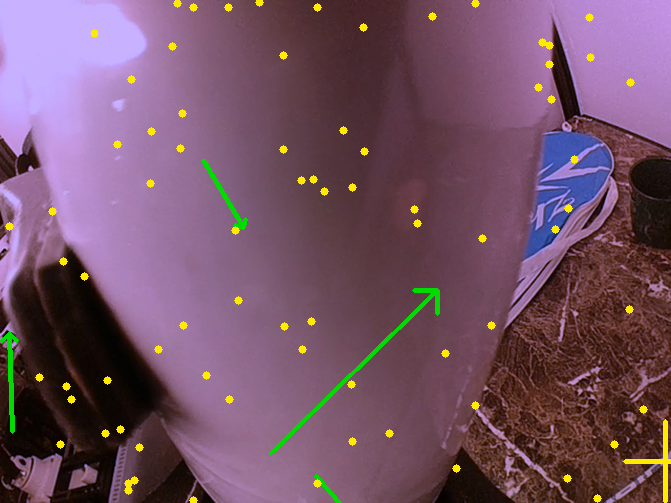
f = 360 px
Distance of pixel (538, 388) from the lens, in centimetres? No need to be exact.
It's roughly 32 cm from the lens.
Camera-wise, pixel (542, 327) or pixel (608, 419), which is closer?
Pixel (608, 419) is closer.
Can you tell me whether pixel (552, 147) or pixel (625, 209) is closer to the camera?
Pixel (625, 209) is closer.
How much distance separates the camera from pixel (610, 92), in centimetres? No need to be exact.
49 cm.
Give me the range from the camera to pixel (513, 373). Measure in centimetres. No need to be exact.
Roughly 35 cm from the viewpoint.
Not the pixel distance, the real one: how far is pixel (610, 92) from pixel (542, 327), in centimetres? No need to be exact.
Around 51 cm, point to point.
